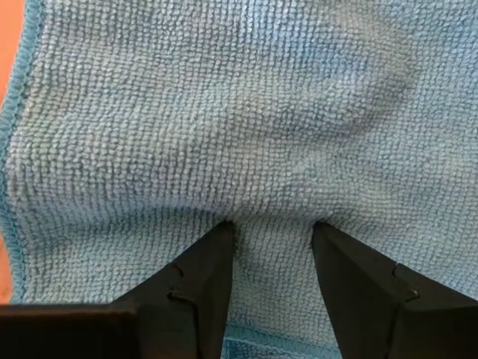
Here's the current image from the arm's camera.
Please give the horizontal and the vertical move that line up the jaws with the blue cloth located at (273,115).

Left by 0.1 inches; up by 1.6 inches.

how far away is the blue cloth located at (273,115) from the camera in this shot

About 3.8 inches.

